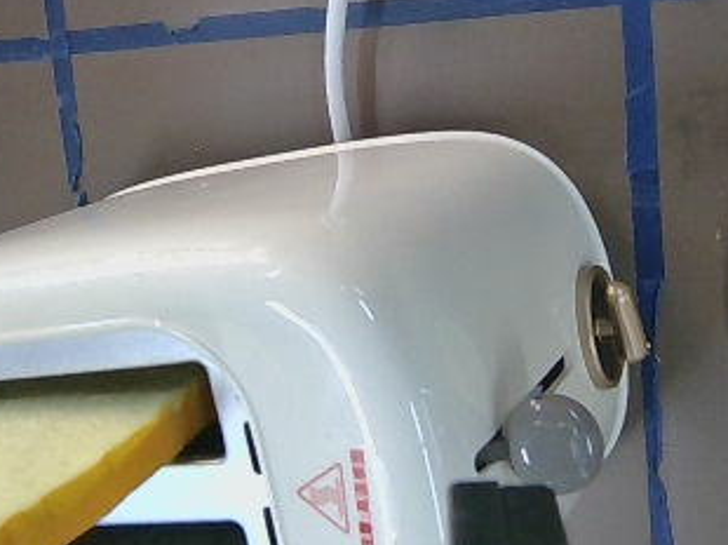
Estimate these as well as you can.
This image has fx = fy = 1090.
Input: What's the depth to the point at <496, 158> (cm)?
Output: I'd estimate 35.5 cm.
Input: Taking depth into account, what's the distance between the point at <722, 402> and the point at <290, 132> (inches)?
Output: I'd say 7.5 in.
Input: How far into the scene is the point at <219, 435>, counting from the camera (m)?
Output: The point at <219, 435> sits about 0.285 m away.
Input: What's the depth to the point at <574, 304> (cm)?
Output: It's 32.9 cm away.
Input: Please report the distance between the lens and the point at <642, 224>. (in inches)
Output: It's about 14.7 in away.
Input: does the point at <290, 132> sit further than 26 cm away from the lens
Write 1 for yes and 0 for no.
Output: 1
